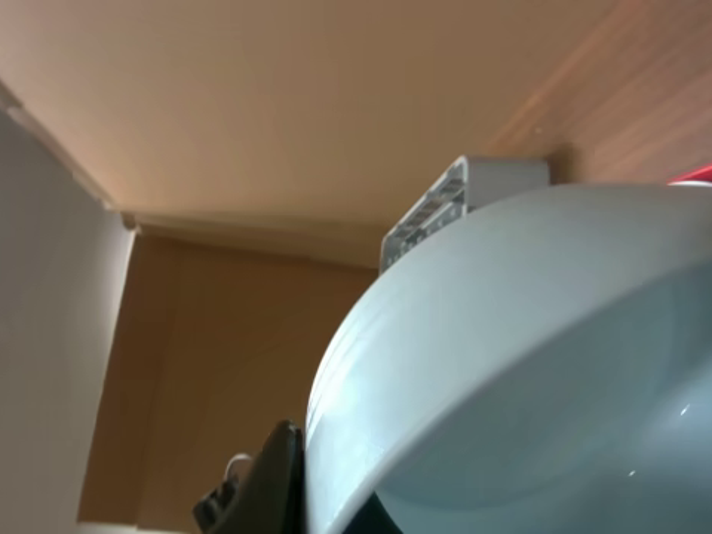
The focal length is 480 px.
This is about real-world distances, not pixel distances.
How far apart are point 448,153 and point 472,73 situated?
0.656 ft

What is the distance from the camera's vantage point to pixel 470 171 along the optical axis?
1.943 ft

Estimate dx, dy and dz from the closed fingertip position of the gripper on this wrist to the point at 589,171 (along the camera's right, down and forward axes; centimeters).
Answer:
(25.2, -13.4, 43.2)

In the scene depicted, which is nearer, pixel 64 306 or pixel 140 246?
pixel 140 246

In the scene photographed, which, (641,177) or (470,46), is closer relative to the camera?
(641,177)

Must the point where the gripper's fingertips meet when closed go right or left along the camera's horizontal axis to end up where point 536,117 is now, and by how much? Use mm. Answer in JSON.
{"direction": "right", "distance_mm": 242}

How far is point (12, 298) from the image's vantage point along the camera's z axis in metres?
2.14

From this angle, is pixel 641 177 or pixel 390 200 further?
pixel 390 200

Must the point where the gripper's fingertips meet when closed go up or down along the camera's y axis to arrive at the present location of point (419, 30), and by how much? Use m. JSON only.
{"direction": "up", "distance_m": 0.305}

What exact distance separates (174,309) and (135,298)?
0.332ft

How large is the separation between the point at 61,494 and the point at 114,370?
1.40 m

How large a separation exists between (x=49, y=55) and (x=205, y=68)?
21.1 cm

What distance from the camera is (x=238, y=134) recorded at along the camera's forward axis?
0.78m

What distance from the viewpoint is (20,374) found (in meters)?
2.08

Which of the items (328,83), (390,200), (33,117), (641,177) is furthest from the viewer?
(390,200)

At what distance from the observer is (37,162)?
229.6cm

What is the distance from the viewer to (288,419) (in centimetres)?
113.4

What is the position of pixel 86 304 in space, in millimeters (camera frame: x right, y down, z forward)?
(-1300, 183, 2196)

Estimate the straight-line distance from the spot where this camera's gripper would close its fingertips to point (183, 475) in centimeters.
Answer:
114.2

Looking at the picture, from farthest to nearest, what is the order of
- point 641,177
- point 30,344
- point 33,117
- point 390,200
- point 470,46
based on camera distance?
point 30,344
point 390,200
point 33,117
point 470,46
point 641,177

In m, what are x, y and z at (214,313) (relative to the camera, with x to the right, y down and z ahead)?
(-0.356, 0.117, 1.178)

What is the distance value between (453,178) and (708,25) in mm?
312

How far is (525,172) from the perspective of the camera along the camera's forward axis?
23.54 inches

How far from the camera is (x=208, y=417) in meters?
1.11

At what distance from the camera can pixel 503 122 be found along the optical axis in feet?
2.39

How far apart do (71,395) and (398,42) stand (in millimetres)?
2223

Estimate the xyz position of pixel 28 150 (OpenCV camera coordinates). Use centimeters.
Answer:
(-168.0, -60.1, 229.6)
